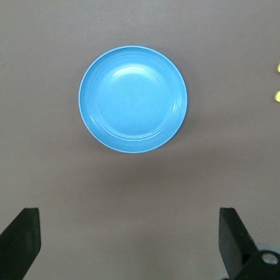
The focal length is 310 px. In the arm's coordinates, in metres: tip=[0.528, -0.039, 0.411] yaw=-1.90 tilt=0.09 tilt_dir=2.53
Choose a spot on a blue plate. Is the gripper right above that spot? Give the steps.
Blue plate: at (92, 119)
Going straight down, the gripper lands at: (149, 94)
Gap right in the image ≈ -0.106 m
Gap up in the image ≈ -0.043 m
Image right, in the arm's axes = (cos(yaw), sin(yaw)) = (cos(-1.90), sin(-1.90)) = (-0.323, -0.946)
Image up, in the arm's axes = (-sin(yaw), cos(yaw)) = (0.946, -0.323)
Move = gap right × image right + gap up × image up = -0.106 × (-0.323, -0.946) + (-0.043) × (0.946, -0.323) = (-0.006, 0.114) m
Goal = tip + move = (0.528, -0.039) + (-0.006, 0.114) = (0.522, 0.075) m
Distance to move = √((-0.006)² + 0.114²) = 0.114 m
Lined up (within 0.02 m)? 0.114 ≥ 0.02, so no
